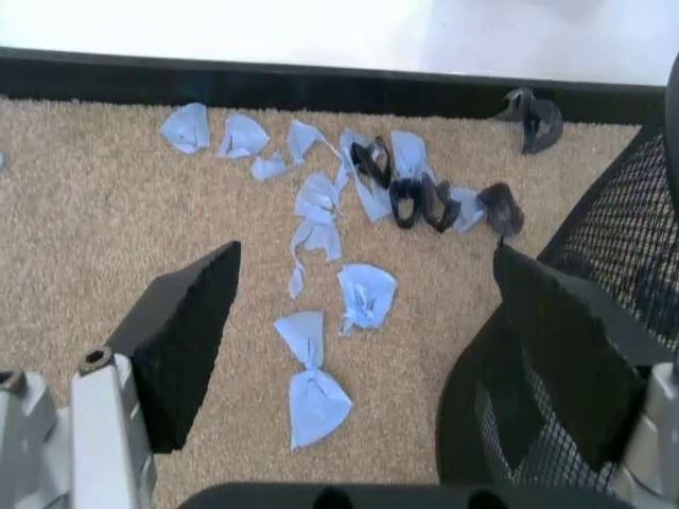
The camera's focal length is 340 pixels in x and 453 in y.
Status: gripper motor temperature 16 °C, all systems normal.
1. Estimate depth: the spot at (268, 404). Answer in centimetres. Leave out the unit.
31.9
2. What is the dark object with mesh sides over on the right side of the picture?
It looks like a black mesh basket or bin.
3. 20 cm: is the spot at (329, 261) farther than that from the camera?
Yes
4. In this picture, how far from the camera is the dozen blue plastic scraps at (319, 318) (centimetres)? Leave out the unit.
35.1
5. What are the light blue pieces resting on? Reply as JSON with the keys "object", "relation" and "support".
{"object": "light blue pieces", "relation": "on", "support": "carpet"}
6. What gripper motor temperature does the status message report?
16 °C
7. In this picture, how far from the camera is the spot at (404, 352) (centimetres)? Leave out the unit.
35.3
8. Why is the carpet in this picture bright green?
The carpet isn't green; it's tan.
